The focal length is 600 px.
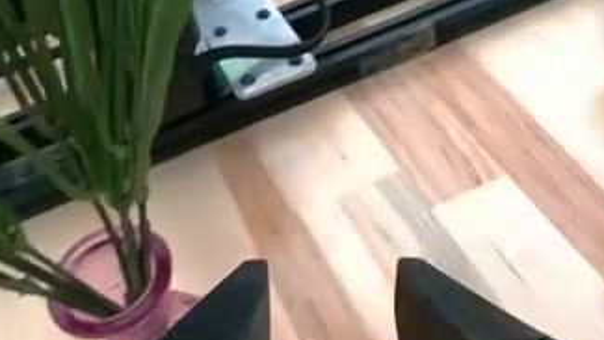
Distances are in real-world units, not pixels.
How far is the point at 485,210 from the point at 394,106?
0.086 meters

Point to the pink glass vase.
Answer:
[118,285]

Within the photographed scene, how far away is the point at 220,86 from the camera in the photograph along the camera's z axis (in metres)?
0.347

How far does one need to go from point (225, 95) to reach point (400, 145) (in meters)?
0.103

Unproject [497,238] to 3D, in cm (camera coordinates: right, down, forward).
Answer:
(9.1, 3.2, 28.4)

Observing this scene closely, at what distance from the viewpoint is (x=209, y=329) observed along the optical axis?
7.5cm

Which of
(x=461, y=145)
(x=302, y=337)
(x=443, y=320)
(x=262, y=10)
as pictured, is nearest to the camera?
(x=443, y=320)

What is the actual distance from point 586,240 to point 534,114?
0.082m

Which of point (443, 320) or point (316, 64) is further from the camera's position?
point (316, 64)

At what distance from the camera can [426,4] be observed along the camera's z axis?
1.241 ft

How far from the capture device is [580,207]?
0.289 meters

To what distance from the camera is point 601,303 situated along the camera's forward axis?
0.844 ft

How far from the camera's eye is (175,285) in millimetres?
293

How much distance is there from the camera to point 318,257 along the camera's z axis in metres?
0.292

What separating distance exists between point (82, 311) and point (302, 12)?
27.5 centimetres

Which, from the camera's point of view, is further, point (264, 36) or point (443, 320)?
point (264, 36)

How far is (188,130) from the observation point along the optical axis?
0.342 m

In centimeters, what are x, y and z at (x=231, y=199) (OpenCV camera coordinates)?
(-3.9, 1.6, 32.2)
